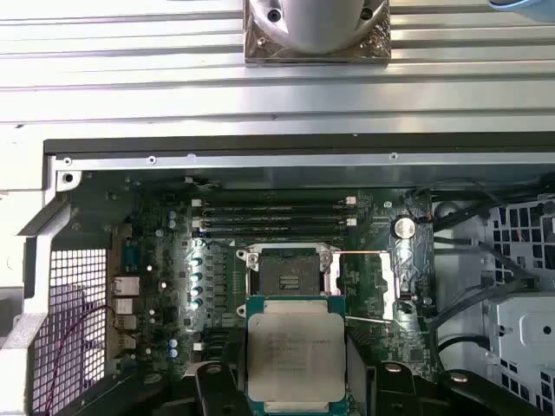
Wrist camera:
Checking the surface at [338, 361] against the surface at [96, 344], the farther from the camera turns out to be the surface at [96, 344].
In this image, the depth of the surface at [179, 265] is roughly 340 millimetres.
The camera is separated from the surface at [486, 122] by 368 millimetres.
The range from the camera to the surface at [425, 364] is 329 millimetres.
